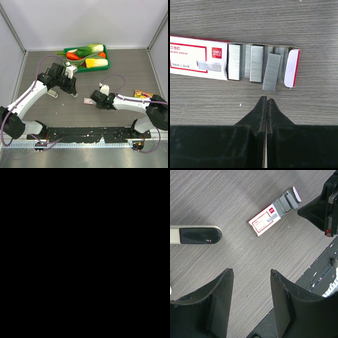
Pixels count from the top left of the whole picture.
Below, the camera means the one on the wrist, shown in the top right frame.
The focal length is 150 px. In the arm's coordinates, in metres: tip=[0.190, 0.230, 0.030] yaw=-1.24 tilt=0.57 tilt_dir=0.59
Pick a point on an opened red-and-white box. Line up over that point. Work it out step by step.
Opened red-and-white box: pixel (196, 58)
Spot straight below the gripper: (269, 94)
Error right in the image ≈ -0.071 m
Error up in the image ≈ 0.040 m
Image right, in the arm's axes = (cos(yaw), sin(yaw)) = (cos(-1.24), sin(-1.24)) = (0.325, -0.946)
Image up, in the arm's axes = (-sin(yaw), cos(yaw)) = (0.946, 0.325)
Move = error right * image right + error up * image up = -0.071 * (0.325, -0.946) + 0.040 * (0.946, 0.325) = (0.015, 0.080) m
New position = tip + move = (0.190, 0.230) + (0.015, 0.080) = (0.205, 0.310) m
Length of the move = sqrt(0.015^2 + 0.080^2) = 0.081 m
Lined up already (within 0.02 m)? 0.081 >= 0.02, so no
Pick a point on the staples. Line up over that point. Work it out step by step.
Staples: pixel (272, 72)
Spot straight below the gripper: (269, 94)
Error right in the image ≈ 0.004 m
Error up in the image ≈ 0.028 m
Image right, in the arm's axes = (cos(yaw), sin(yaw)) = (cos(-1.24), sin(-1.24)) = (0.325, -0.946)
Image up, in the arm's axes = (-sin(yaw), cos(yaw)) = (0.946, 0.325)
Move = error right * image right + error up * image up = 0.004 * (0.325, -0.946) + 0.028 * (0.946, 0.325) = (0.028, 0.005) m
New position = tip + move = (0.190, 0.230) + (0.028, 0.005) = (0.218, 0.235) m
Length of the move = sqrt(0.028^2 + 0.005^2) = 0.028 m
Lined up already (within 0.02 m)? 0.028 >= 0.02, so no
